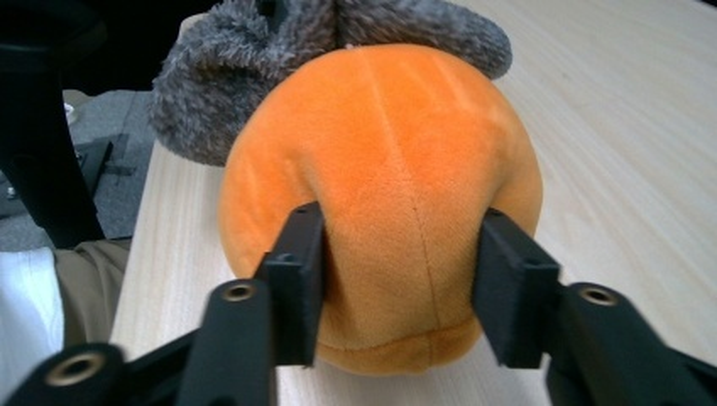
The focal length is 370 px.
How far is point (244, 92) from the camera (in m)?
0.158
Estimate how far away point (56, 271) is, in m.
0.270
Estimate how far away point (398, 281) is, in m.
0.085
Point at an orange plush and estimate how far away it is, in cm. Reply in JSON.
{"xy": [386, 137], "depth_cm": 8.6}
